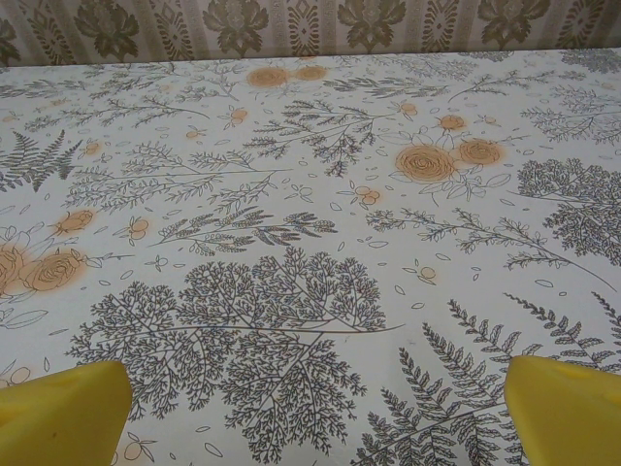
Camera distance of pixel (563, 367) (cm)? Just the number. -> 8.2
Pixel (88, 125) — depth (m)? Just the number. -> 0.318
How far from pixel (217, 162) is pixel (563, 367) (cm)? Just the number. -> 24.3
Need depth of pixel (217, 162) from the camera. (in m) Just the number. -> 0.275
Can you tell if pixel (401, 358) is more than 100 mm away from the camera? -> yep
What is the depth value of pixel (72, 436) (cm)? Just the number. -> 7.4
